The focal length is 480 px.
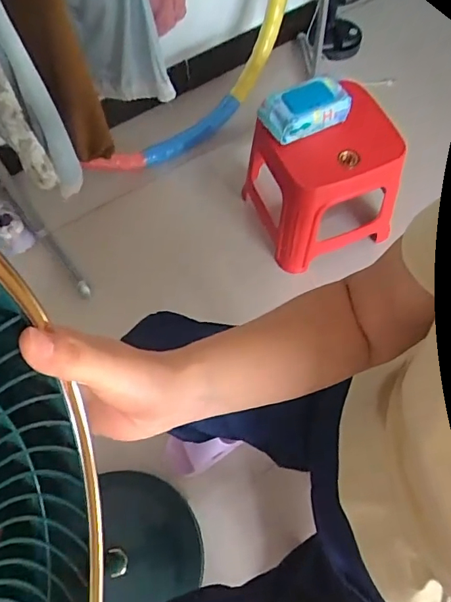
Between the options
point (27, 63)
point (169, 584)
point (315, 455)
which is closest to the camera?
point (315, 455)

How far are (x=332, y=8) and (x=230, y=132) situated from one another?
16.94 inches

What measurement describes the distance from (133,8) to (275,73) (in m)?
0.689

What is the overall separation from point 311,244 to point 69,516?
903mm

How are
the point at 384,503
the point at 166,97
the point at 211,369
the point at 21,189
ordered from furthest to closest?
1. the point at 21,189
2. the point at 166,97
3. the point at 384,503
4. the point at 211,369

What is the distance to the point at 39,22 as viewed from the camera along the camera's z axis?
76.7 centimetres

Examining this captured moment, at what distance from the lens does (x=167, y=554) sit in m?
1.034

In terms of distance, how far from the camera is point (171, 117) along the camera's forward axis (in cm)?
151.4

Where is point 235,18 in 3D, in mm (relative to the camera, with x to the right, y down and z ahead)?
(28, -782, 1322)

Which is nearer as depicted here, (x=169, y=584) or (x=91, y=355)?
(x=91, y=355)

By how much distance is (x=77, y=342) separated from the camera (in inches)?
9.25

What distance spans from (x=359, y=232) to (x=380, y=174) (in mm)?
176

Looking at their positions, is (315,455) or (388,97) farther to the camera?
(388,97)

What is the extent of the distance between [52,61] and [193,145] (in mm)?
519

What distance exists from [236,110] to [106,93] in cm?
48.3

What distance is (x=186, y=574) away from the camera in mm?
1024

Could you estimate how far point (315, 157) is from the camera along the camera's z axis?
3.218ft

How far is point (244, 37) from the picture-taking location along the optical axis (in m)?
1.415

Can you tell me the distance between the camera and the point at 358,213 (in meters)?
1.202

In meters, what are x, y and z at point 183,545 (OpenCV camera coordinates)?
(-0.094, 0.539, 1.054)

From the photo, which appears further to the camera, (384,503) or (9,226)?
(9,226)

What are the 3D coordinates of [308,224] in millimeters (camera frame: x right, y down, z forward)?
(178, -162, 1018)

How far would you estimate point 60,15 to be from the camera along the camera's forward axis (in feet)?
2.522
